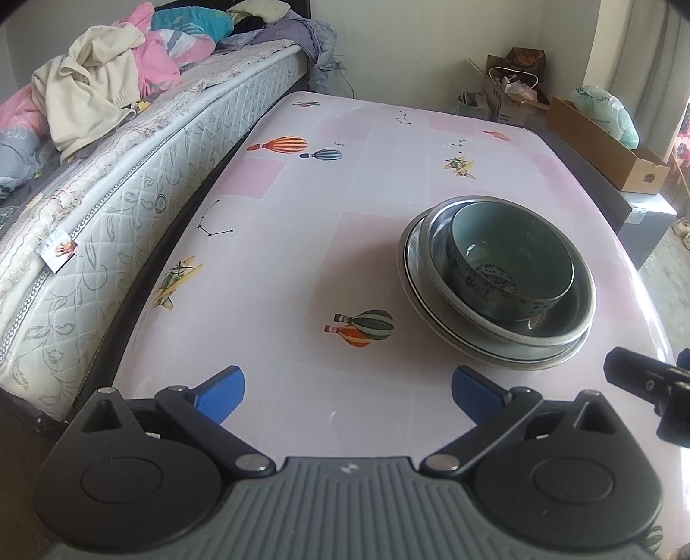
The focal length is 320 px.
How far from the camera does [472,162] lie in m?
0.465

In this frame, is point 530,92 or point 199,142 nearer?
point 199,142

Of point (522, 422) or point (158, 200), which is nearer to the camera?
point (522, 422)

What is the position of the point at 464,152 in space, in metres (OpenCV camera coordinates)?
(0.199, -0.241, 0.485)

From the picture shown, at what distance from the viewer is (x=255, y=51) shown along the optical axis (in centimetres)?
94.9

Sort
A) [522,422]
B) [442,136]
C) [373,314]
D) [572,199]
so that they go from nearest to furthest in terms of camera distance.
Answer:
[522,422] < [373,314] < [572,199] < [442,136]

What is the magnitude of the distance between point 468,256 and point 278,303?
17.8 centimetres

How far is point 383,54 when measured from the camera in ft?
4.895

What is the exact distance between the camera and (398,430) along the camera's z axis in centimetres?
21.8

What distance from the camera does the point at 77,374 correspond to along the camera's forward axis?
41.2 centimetres

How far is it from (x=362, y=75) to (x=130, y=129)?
1595 millimetres

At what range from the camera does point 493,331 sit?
0.668 feet

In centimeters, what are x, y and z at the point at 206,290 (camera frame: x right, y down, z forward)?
(-13.7, -0.3, 29.3)

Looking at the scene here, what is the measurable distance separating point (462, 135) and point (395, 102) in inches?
58.05

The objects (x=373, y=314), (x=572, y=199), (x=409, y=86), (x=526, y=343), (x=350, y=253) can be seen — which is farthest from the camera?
(x=409, y=86)

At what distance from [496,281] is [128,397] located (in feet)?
1.146

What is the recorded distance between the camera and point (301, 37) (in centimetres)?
117.5

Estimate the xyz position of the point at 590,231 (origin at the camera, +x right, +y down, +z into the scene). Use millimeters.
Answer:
(358, -93, 369)

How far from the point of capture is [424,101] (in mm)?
1681

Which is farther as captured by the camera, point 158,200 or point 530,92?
point 530,92

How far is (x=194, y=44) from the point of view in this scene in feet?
2.787

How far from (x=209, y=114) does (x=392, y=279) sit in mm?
771

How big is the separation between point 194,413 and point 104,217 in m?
0.579
